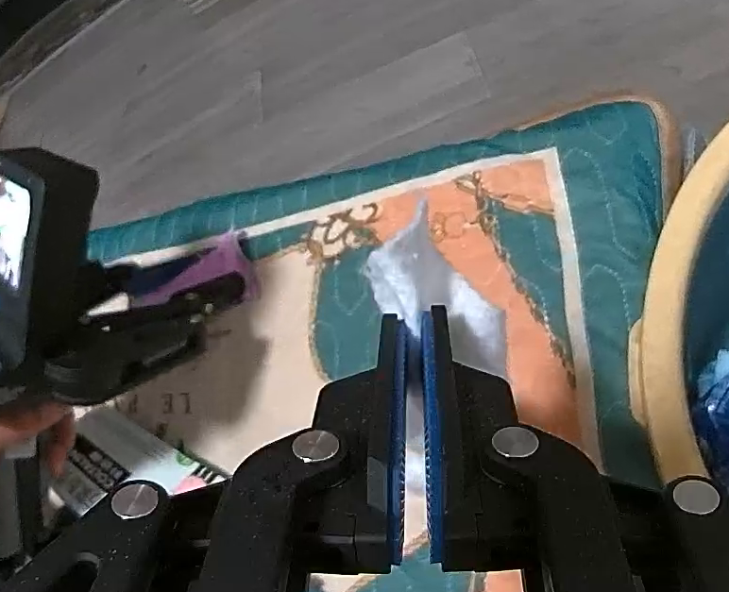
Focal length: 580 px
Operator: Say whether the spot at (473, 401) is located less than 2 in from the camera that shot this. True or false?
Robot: False
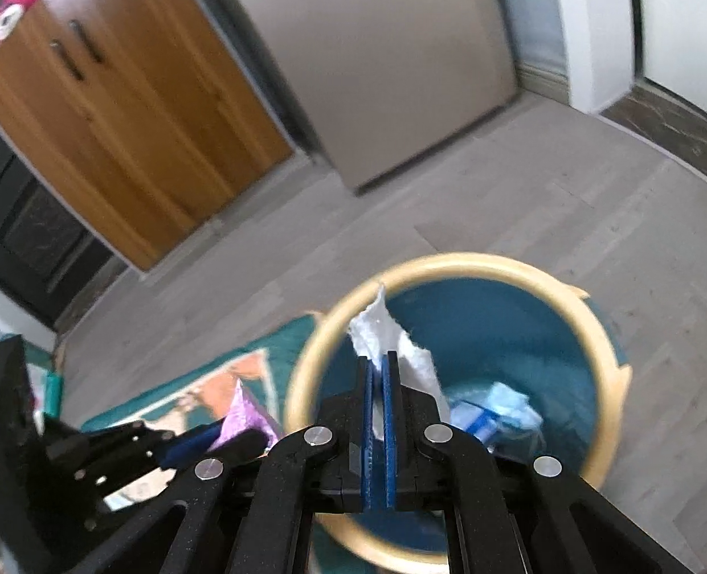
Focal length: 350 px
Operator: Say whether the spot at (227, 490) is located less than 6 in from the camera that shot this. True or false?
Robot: True
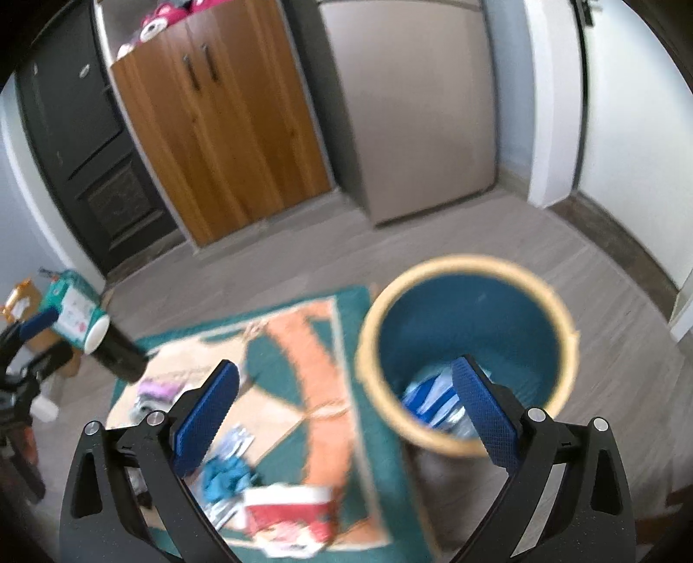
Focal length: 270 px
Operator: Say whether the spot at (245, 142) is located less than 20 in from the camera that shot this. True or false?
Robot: False
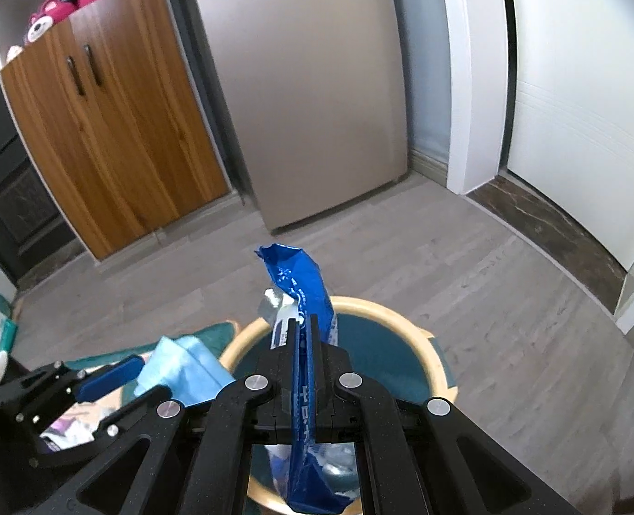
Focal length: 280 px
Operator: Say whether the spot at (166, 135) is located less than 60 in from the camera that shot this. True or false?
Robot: True
